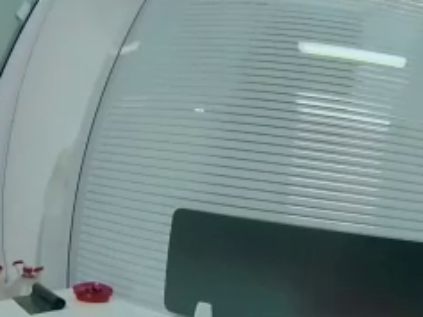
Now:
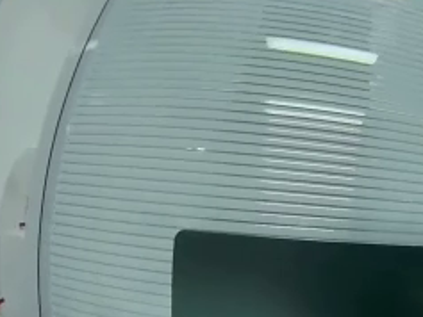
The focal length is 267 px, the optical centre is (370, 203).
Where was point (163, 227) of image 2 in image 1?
[167, 205]
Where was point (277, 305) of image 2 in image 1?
[247, 276]
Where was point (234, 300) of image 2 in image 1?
[213, 268]
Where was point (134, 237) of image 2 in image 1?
[145, 213]
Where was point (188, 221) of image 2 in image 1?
[186, 202]
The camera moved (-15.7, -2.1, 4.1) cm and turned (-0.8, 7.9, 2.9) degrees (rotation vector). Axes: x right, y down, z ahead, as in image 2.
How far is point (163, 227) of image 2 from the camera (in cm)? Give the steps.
Match in image 1: (167, 205)
Lens distortion: too large to triangulate
Depth ≈ 43.8 cm
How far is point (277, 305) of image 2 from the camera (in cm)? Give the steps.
Match in image 1: (247, 276)
Lens distortion: too large to triangulate
Depth ≈ 44.8 cm
